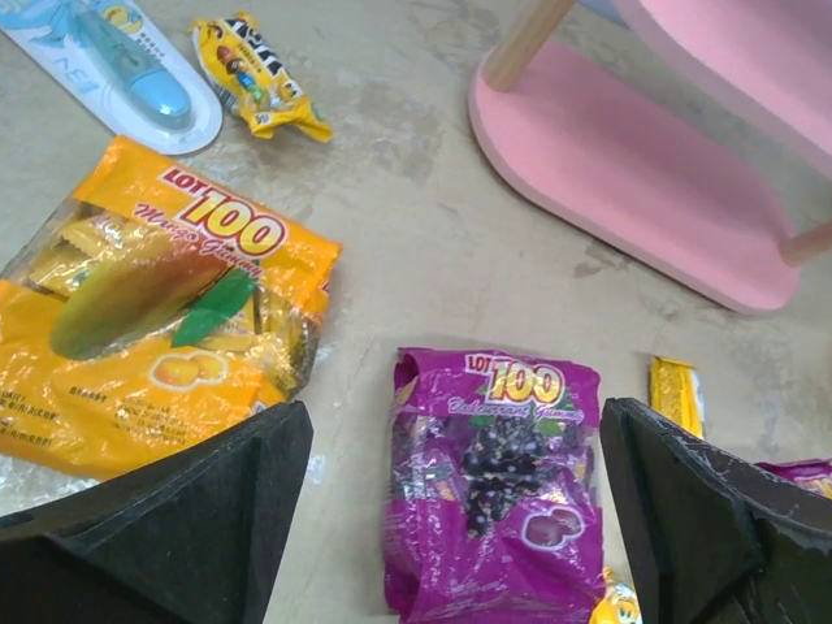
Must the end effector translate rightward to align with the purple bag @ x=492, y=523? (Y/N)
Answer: Y
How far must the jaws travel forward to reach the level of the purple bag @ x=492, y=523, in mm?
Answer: That'd be 44mm.
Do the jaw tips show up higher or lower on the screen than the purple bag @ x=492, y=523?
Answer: In the image, the jaw tips appear higher than the purple bag @ x=492, y=523.
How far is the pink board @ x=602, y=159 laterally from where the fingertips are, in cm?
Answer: 11cm right to line up with the pink board @ x=602, y=159.
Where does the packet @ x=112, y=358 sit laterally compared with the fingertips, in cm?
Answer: Something like 17cm left.
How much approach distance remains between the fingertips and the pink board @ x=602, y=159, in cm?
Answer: Roughly 36cm.
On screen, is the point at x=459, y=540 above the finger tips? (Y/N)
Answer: N.
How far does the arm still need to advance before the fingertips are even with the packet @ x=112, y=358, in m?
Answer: 0.08m in the pointing direction.
